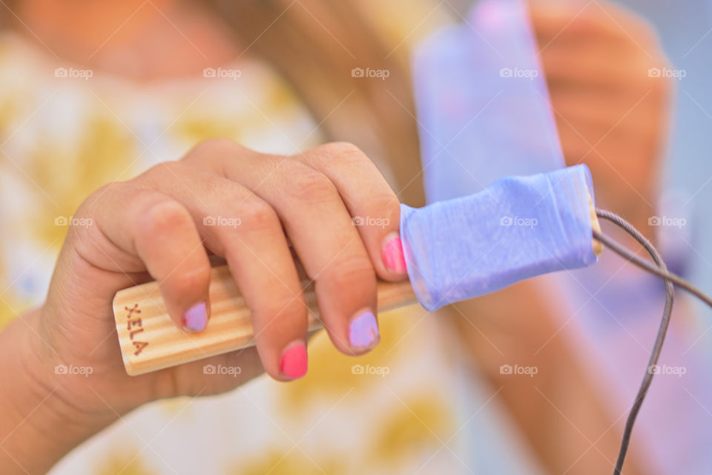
Question: how long the wooden handle at column 225, row 318 in real life
I need it in mm. No need to be exact. Number only.
Answer: 127

Question: Not the length, the width: how wide is the wooden handle at column 225, row 318? I need it in mm. No need to be exact. Number only.
Answer: 21

